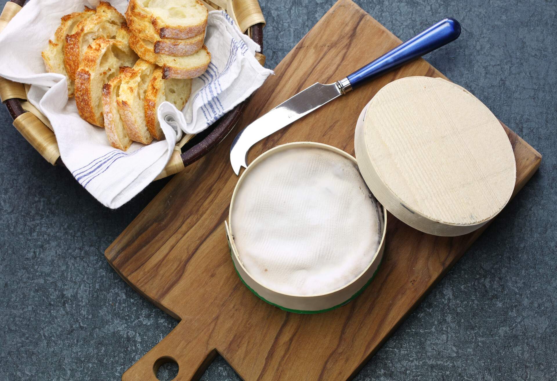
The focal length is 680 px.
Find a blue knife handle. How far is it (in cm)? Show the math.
Location: (407, 50)
Edges: (343, 85), (459, 24)
Size in the image = √((459 − 343)² + (85 − 24)²) = 131 px
True size ≈ 10.6 cm
Depth = focal length × true size / size in the image = 680 × 10.6 / 131 = 55.0 cm
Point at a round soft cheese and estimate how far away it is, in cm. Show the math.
Location: (306, 221)
Edges: (243, 180), (368, 264)
Size in the image = √((368 − 243)² + (264 − 180)²) = 151 px
True size ≈ 11.1 cm
Depth = focal length × true size / size in the image = 680 × 11.1 / 151 = 50.0 cm
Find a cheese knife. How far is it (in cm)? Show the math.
Location: (338, 88)
Edges: (230, 148), (457, 23)
Size in the image = √((457 − 230)² + (148 − 23)²) = 259 px
True size ≈ 20.8 cm
Depth = focal length × true size / size in the image = 680 × 20.8 / 259 = 54.6 cm
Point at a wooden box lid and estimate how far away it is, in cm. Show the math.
Location: (434, 155)
Edges: (373, 98), (497, 213)
Size in the image = √((497 − 373)² + (213 − 98)²) = 169 px
True size ≈ 12.3 cm
Depth = focal length × true size / size in the image = 680 × 12.3 / 169 = 49.5 cm
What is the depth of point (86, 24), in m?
0.52
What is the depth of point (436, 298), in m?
0.56
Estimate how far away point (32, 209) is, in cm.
57.8
